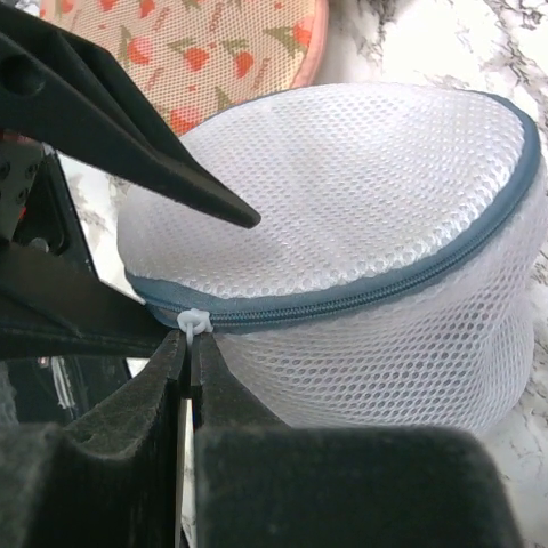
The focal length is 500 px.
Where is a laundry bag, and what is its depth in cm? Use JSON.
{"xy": [361, 297], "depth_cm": 13.7}
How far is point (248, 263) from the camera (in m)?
0.15
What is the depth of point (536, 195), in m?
0.15
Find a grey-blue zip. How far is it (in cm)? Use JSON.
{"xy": [264, 313], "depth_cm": 14.0}
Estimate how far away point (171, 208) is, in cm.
17.6
